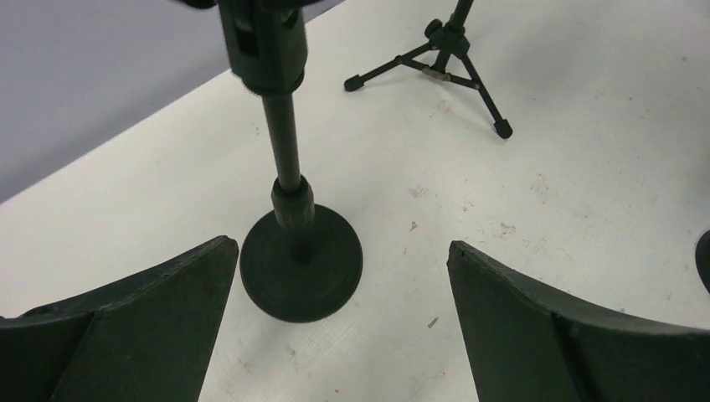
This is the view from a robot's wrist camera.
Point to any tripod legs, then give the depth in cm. <445, 64>, 41.5 cm
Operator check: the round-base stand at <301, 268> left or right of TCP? Left
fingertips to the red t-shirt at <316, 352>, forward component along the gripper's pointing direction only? I'd need a view that shows the red t-shirt, and this one doesn't.
